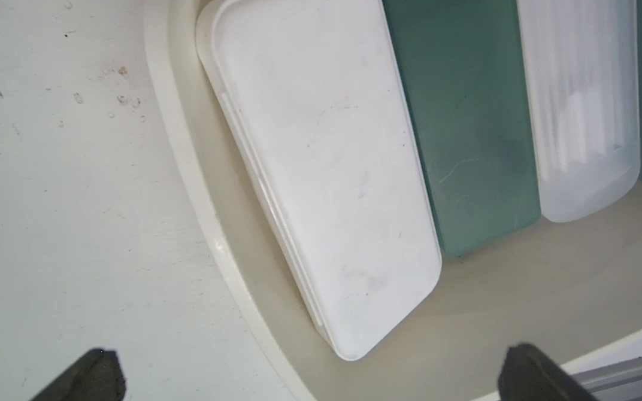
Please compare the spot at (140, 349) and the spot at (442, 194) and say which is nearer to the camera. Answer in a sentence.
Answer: Pretty sure it's the spot at (442, 194).
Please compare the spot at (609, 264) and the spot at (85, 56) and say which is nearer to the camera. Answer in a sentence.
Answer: Pretty sure it's the spot at (85, 56).
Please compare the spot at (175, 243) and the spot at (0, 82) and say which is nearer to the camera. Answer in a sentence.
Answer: Pretty sure it's the spot at (0, 82).
